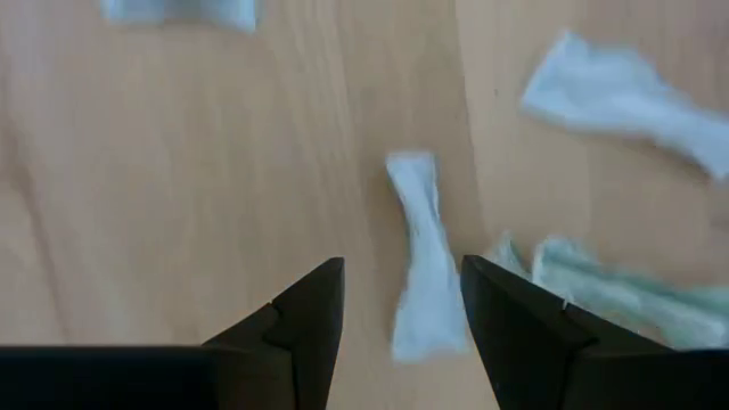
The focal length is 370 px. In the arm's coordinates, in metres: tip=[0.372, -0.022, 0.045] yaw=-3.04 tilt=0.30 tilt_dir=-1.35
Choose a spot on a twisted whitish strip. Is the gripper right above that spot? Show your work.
Twisted whitish strip: pixel (424, 253)
Spot straight below the gripper: (396, 244)
Offset right in the image ≈ 0.012 m
Offset up in the image ≈ -0.003 m
Image right, in the arm's axes = (cos(yaw), sin(yaw)) = (cos(-3.04), sin(-3.04)) = (-0.995, -0.101)
Image up, in the arm's axes = (-sin(yaw), cos(yaw)) = (0.101, -0.995)
Move = offset right × image right + offset up × image up = 0.012 × (-0.995, -0.101) + (-0.003) × (0.101, -0.995) = (-0.012, 0.002) m
Goal = tip + move = (0.372, -0.022) + (-0.012, 0.002) = (0.360, -0.020) m
Length of the move = √((-0.012)² + 0.002²) = 0.012 m
Lined up (within 0.02 m)? 0.012 < 0.02, so yes
